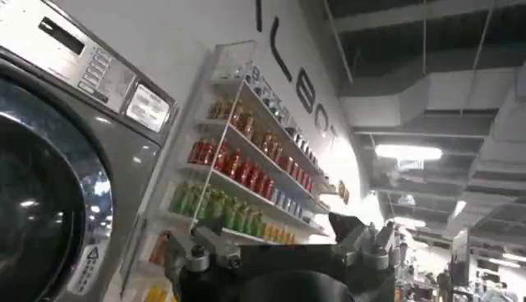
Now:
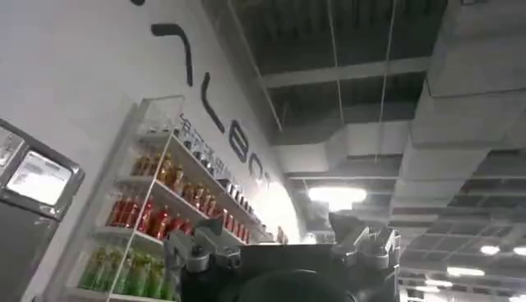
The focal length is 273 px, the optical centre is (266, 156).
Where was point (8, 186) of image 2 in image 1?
[127, 113]
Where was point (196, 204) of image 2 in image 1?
[265, 150]
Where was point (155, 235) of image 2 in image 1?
[229, 174]
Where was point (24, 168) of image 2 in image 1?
[136, 99]
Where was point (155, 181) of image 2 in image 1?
[229, 125]
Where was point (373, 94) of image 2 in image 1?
[469, 37]
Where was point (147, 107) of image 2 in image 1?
[220, 53]
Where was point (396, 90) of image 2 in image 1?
[502, 30]
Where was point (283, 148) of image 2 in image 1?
[351, 100]
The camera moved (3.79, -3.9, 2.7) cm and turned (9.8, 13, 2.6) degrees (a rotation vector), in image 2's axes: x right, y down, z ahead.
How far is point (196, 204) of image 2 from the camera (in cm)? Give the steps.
Same point in image 1: (265, 150)
Lens distortion: small
Corrected for the turn = (265, 150) rotated by (-9.8, -13, -2.6) degrees = (202, 199)
Shift in x = 202 - 196 = 6 px, too small to triangulate
Depth: about 229.0 cm
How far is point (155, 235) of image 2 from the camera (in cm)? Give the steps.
Same point in image 1: (229, 174)
Lens distortion: small
Corrected for the turn = (229, 174) rotated by (-9.8, -13, -2.6) degrees = (163, 228)
Shift in x = 163 - 155 = 8 px, too small to triangulate
Depth: about 182.6 cm
